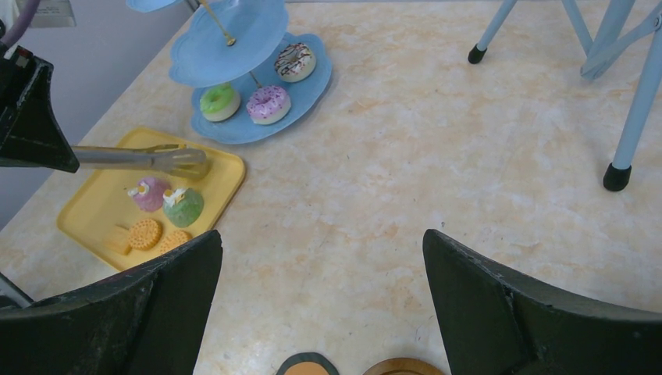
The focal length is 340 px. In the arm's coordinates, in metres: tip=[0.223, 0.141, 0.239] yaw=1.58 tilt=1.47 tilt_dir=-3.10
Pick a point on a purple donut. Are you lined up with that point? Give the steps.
Purple donut: pixel (268, 107)
Going straight down, the gripper lands at: (393, 336)
Gap right in the picture: about -0.150 m
Gap up in the picture: about 0.323 m
Picture right, in the arm's axes = (cos(yaw), sin(yaw)) = (cos(1.58), sin(1.58)) = (-0.009, 1.000)
Picture up, in the arm's axes = (-sin(yaw), cos(yaw)) = (-1.000, -0.009)
Move = gap right * picture right + gap up * picture up = -0.150 * (-0.009, 1.000) + 0.323 * (-1.000, -0.009) = (-0.322, -0.153) m
Target = tip + move = (0.223, 0.141) + (-0.322, -0.153) = (-0.099, -0.012) m
Length of the move = sqrt((-0.322)^2 + (-0.153)^2) = 0.357 m
Lined up (within 0.02 m)? 0.357 >= 0.02, so no
